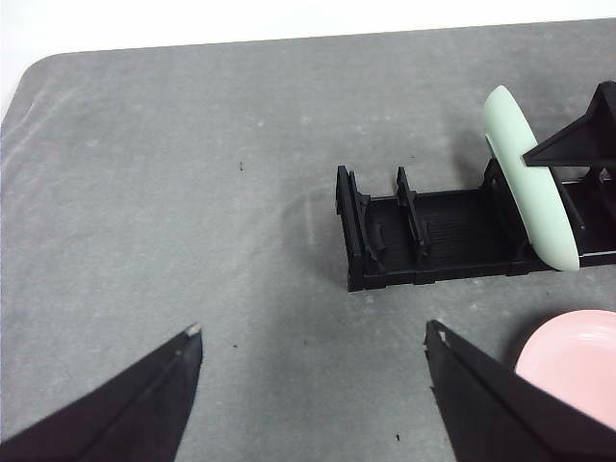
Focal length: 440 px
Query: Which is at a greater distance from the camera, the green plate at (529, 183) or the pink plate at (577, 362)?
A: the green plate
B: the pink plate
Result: B
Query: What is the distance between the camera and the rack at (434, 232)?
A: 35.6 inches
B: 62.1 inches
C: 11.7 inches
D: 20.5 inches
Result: D
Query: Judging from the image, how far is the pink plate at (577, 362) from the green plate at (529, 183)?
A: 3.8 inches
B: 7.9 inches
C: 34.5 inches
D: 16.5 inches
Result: B
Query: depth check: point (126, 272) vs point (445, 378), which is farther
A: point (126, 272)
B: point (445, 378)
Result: A
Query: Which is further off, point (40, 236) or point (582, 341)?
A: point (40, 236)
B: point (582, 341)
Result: A
